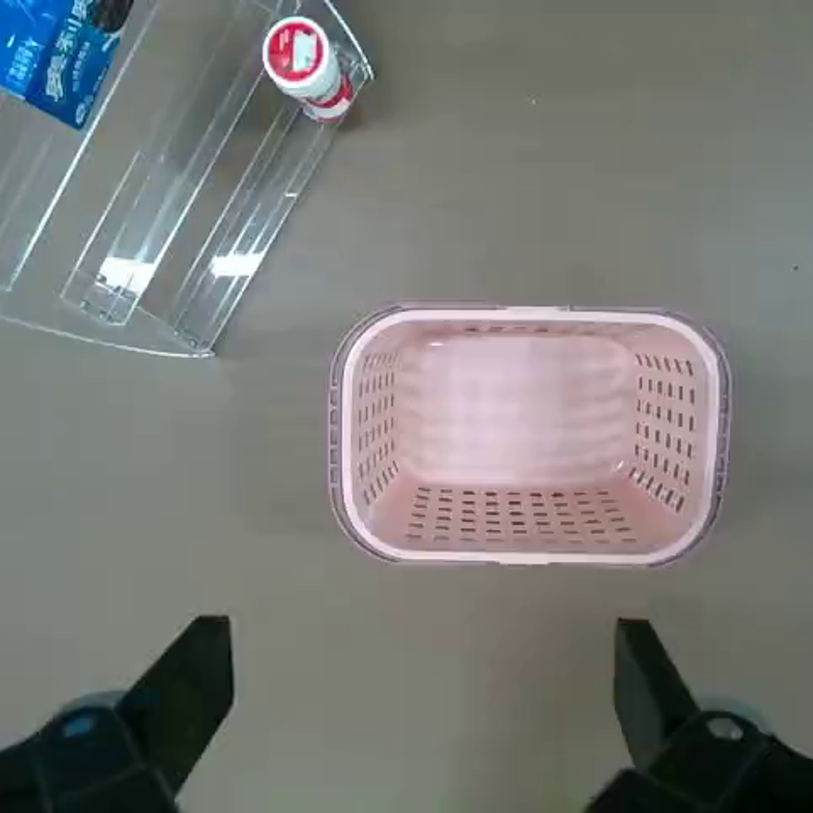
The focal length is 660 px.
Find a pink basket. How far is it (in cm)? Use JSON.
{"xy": [527, 441], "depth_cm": 66.7}
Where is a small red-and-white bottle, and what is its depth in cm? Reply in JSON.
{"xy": [304, 60], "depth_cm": 51.1}
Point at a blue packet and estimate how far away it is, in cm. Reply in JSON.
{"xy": [26, 51], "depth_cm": 37.8}
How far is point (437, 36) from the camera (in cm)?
61.7
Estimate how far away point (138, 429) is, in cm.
67.4
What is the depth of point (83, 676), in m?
0.714
